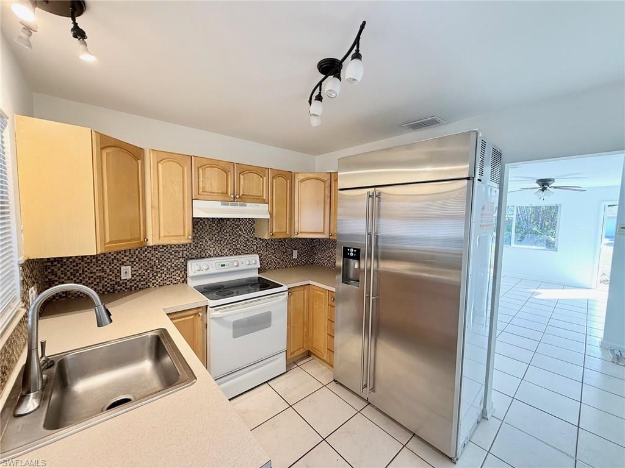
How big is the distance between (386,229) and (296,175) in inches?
55.6

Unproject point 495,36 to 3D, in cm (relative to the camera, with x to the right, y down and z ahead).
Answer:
(85, -91, 116)

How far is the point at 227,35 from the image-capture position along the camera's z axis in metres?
1.18

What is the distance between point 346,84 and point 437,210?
100 centimetres

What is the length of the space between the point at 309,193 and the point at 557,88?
6.95ft

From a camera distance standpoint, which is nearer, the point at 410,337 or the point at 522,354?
the point at 410,337

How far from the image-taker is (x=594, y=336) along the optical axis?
343cm

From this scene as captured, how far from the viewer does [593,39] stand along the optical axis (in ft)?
3.81

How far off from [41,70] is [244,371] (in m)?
2.57

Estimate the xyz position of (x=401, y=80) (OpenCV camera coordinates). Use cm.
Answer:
(55, -95, 154)

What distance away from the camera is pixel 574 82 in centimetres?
152

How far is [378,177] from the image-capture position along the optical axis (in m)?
1.93

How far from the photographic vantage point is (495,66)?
1.39 metres

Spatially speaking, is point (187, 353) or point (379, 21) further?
point (187, 353)

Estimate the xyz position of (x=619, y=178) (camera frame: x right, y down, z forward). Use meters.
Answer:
(5.71, -1.04, 4.67)

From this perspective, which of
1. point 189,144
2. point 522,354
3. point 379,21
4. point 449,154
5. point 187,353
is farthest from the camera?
point 522,354

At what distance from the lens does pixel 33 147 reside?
140cm

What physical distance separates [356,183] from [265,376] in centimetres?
202

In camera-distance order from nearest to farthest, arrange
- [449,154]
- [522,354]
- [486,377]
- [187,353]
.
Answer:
[187,353], [449,154], [486,377], [522,354]

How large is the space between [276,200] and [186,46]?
1.64 meters

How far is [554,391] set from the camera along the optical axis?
2338mm

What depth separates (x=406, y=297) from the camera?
1812mm
